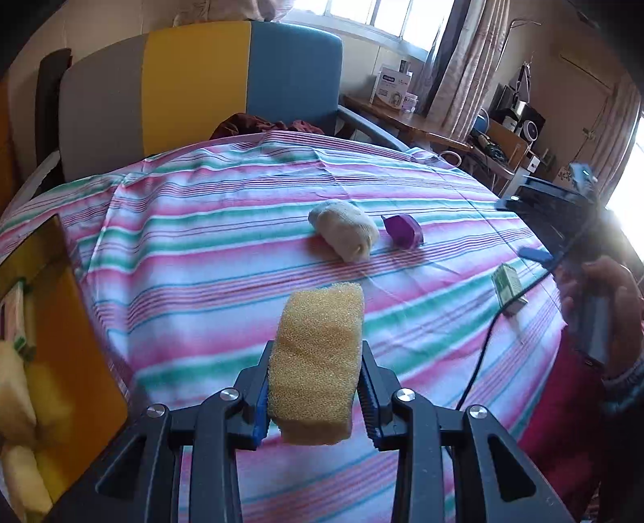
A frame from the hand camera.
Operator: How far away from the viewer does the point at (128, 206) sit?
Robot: 259 millimeters, roughly.
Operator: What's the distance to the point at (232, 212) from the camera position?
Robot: The camera is 283 millimeters from the point at (232, 212).
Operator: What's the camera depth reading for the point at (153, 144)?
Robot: I'd estimate 656 millimeters.
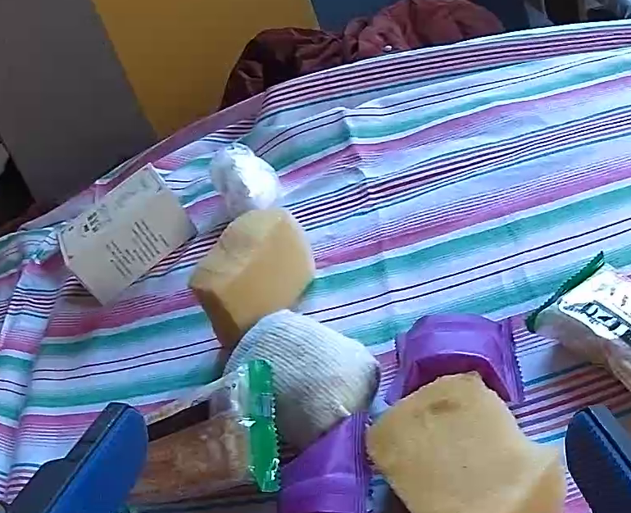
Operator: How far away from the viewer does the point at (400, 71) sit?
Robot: 423 millimeters, roughly.
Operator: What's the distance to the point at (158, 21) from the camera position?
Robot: The camera is 830 millimeters from the point at (158, 21).
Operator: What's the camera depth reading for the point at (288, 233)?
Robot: I'd estimate 282 millimeters.
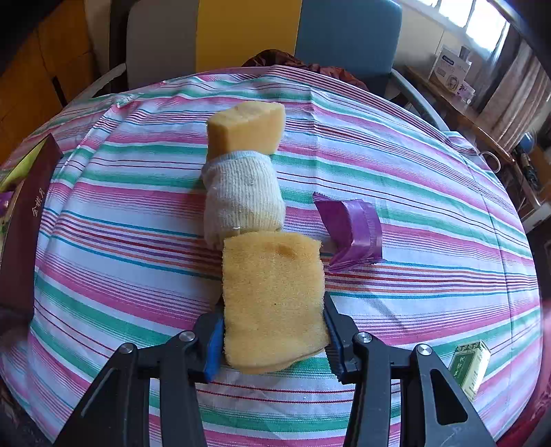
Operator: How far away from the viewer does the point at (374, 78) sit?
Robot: 562 millimeters, roughly.
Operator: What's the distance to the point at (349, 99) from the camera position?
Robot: The camera is 281 millimeters from the point at (349, 99).
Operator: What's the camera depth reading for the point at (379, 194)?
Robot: I'd estimate 197 millimeters.
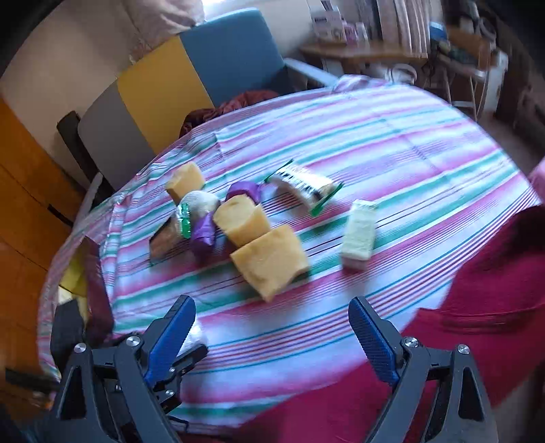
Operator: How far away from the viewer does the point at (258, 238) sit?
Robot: 221 millimeters, roughly.
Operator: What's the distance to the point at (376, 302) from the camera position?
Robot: The camera is 192 millimeters from the point at (376, 302).
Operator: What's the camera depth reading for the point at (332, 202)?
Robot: I'd estimate 273 millimeters.
